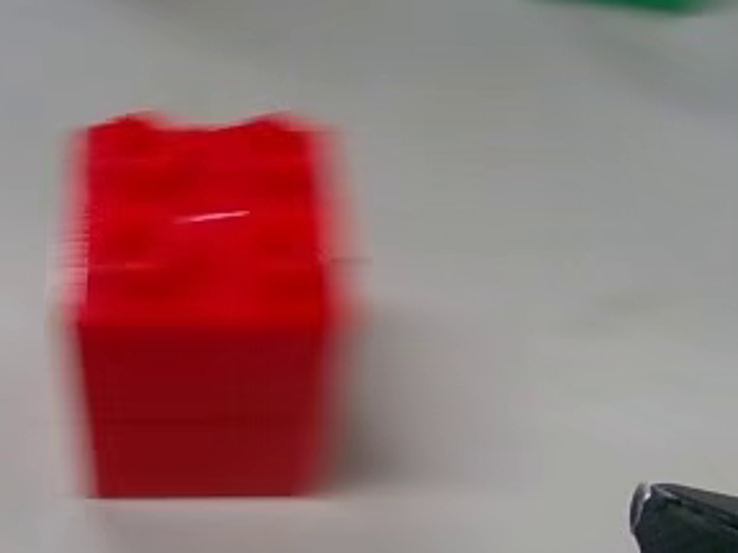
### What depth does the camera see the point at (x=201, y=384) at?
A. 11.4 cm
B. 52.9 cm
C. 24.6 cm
A

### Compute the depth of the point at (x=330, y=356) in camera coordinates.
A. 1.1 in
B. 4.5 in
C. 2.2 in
B

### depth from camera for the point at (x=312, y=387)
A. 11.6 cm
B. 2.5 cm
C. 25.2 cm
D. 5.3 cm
A

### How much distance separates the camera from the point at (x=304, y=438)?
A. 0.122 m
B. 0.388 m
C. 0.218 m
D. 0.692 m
A

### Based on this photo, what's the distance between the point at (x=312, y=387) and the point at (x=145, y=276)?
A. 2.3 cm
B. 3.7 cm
A

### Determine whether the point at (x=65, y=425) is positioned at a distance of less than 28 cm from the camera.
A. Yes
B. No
A

